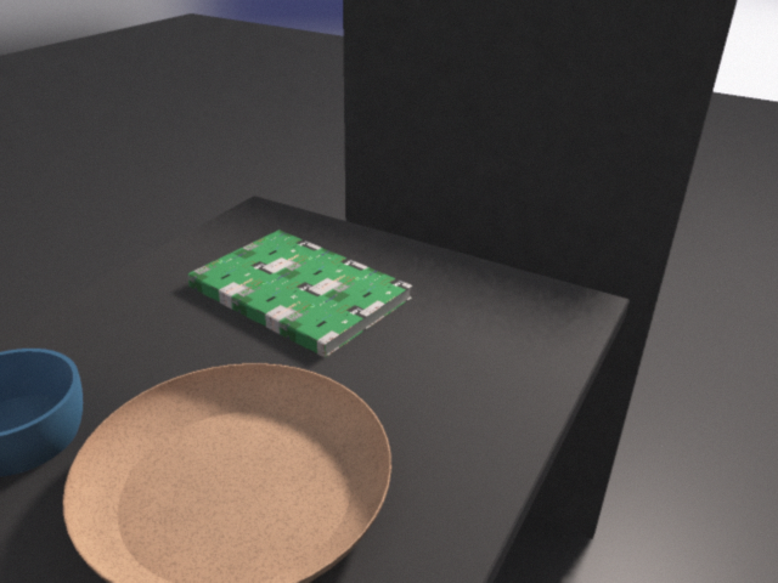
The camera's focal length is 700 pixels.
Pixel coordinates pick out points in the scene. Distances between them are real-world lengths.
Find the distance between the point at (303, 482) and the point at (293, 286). 318 millimeters.
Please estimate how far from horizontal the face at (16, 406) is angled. 0°.
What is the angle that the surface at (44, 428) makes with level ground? 89°.
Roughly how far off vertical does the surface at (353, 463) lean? 64°.
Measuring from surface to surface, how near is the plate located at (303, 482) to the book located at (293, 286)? 73 millimeters.
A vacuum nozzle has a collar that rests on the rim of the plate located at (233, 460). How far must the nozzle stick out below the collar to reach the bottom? 34 millimeters.
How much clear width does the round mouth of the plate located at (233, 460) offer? 272 millimeters.
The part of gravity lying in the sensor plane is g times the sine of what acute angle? 58°.
